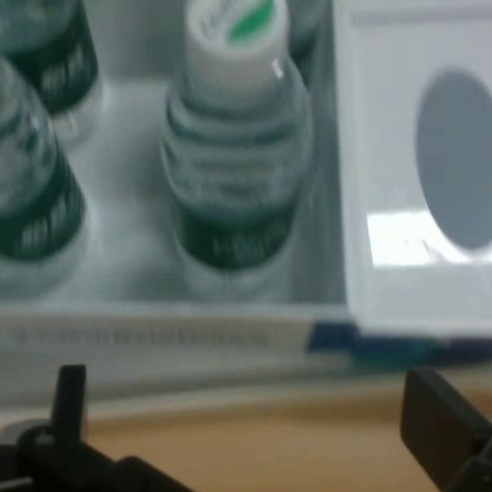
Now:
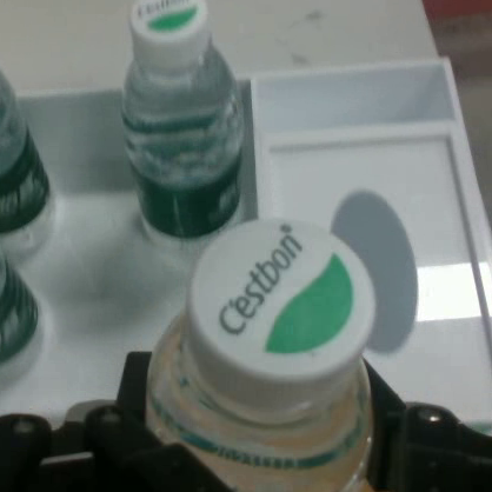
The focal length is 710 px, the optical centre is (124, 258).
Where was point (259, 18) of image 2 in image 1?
out of view
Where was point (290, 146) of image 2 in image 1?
[378, 18]
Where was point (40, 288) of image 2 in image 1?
[85, 185]
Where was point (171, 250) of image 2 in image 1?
hidden
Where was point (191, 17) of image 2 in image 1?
out of view
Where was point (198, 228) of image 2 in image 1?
hidden
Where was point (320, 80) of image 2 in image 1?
out of view
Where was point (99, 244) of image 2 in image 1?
[149, 138]
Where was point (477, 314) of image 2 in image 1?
out of view
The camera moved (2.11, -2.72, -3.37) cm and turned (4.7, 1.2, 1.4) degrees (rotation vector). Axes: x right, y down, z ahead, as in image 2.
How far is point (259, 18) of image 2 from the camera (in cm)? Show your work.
In image 1: out of view, so can't triangulate
Estimated depth ≈ 52.2 cm
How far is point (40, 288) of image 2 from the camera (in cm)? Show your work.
In image 1: (85, 185)
Lens distortion: small
With the camera's turn undone = (85, 185) rotated by (-4.7, -1.2, -1.4) degrees = (69, 245)
Parallax in y = 245 − 288 = -43 px
Pixels from centre = 245 − 258 = -13 px
Depth = (focal length × move down − pixels from centre × move ahead) ÷ parallax = (710 × (-2.72) − (-13) × (-3.37)) ÷ (-43) = (-1931.2 − 43.81) ÷ (-43) = -1975.01 ÷ (-43) = 45.9 cm
